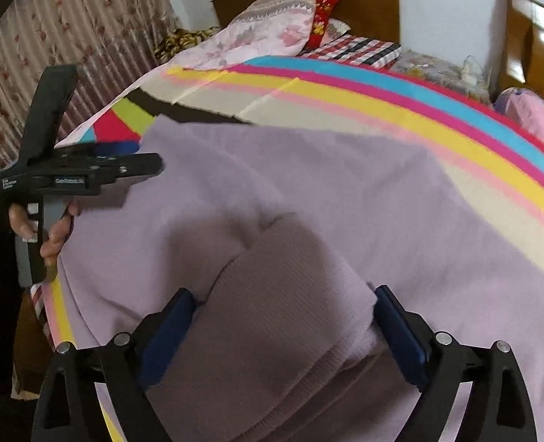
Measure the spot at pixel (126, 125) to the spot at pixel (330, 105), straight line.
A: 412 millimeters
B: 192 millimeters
A
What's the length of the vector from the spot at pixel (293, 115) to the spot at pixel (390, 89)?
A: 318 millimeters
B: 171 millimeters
B
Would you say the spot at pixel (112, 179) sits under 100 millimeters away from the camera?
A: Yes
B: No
B
